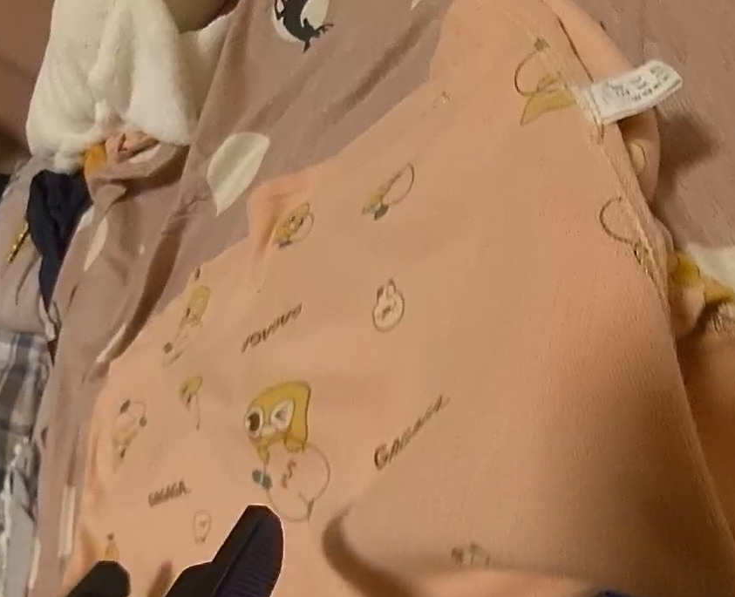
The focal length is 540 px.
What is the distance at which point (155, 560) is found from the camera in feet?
0.67

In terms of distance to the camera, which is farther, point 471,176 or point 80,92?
point 80,92

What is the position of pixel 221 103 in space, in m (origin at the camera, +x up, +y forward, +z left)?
(0.171, 0.436, 0.129)

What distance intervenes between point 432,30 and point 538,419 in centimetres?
23.8

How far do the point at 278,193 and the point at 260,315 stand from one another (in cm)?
6.7

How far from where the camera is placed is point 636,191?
9.8 centimetres

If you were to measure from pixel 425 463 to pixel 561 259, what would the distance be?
5.0cm

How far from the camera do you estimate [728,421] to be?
0.266ft

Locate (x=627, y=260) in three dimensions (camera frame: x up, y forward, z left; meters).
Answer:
(0.008, 0.089, -0.046)

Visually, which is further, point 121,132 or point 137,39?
point 121,132

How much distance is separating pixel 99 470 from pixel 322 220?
21.5 cm

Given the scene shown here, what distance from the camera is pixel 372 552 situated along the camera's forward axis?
0.12 m

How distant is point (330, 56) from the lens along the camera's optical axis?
35.1cm

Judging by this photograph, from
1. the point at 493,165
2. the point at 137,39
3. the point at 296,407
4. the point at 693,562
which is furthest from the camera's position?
the point at 137,39

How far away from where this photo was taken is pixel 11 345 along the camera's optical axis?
0.84 metres

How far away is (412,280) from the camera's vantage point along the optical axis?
0.458 feet

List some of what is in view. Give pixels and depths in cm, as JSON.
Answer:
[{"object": "white care label", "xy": [633, 93], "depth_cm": 11.0}]

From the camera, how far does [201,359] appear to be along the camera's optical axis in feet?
0.76
